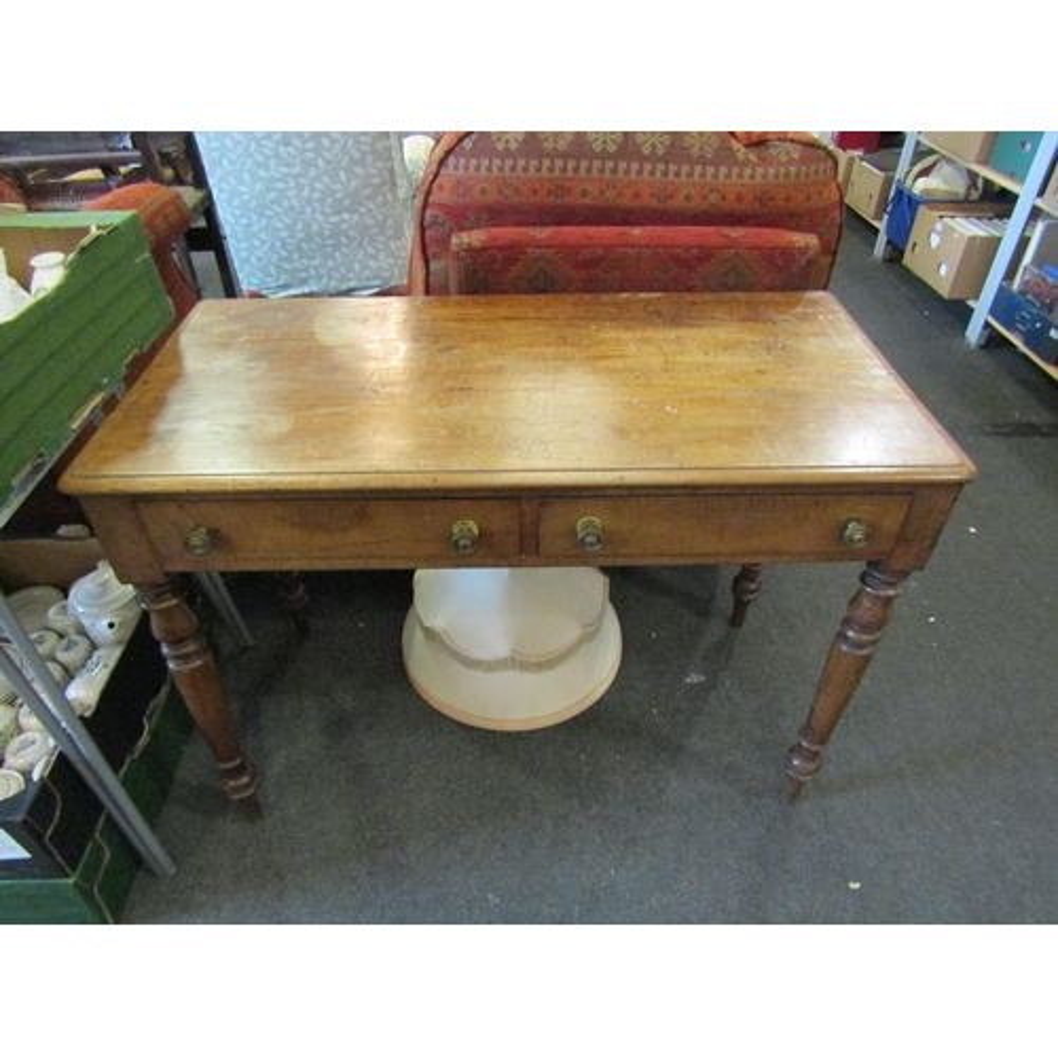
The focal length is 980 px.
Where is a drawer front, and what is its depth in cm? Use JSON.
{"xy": [331, 532], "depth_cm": 121.5}
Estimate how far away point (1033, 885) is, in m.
1.51
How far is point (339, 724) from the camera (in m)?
1.75
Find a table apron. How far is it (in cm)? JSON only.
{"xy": [517, 530], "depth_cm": 121.6}
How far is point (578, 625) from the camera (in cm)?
179.9
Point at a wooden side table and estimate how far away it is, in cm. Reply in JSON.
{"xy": [519, 458], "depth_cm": 118.6}
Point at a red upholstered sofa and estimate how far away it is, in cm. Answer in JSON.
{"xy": [625, 212], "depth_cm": 157.8}
